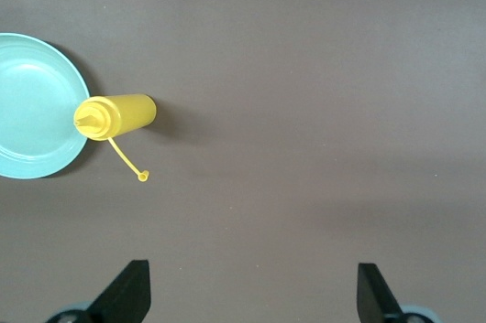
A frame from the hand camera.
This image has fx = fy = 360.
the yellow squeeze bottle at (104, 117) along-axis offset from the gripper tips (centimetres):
21.1
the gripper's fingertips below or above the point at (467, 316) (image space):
above
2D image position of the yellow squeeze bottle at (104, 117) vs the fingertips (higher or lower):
higher
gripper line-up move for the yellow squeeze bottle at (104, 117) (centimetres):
left 16.9; up 6.1
